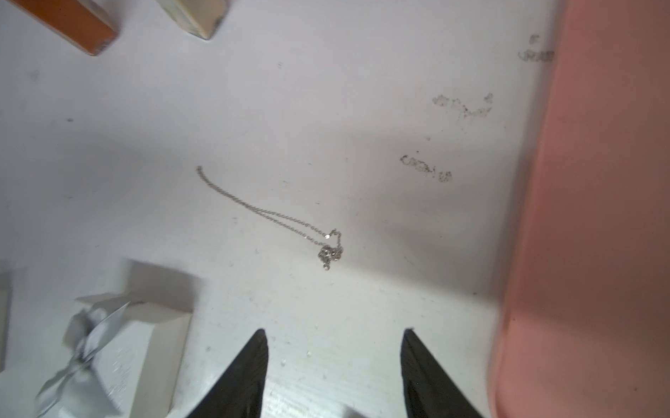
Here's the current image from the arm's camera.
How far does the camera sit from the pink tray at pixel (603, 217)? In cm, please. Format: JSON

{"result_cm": 15.0}

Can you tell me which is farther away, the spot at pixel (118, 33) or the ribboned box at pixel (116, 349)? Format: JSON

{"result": "spot at pixel (118, 33)"}

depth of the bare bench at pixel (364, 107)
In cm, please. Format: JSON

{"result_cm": 19.9}

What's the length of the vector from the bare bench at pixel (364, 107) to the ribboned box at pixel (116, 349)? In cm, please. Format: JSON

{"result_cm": 24.3}

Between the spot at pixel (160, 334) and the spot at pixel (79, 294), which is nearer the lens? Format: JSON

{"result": "spot at pixel (160, 334)"}

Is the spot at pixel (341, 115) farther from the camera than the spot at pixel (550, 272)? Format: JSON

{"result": true}

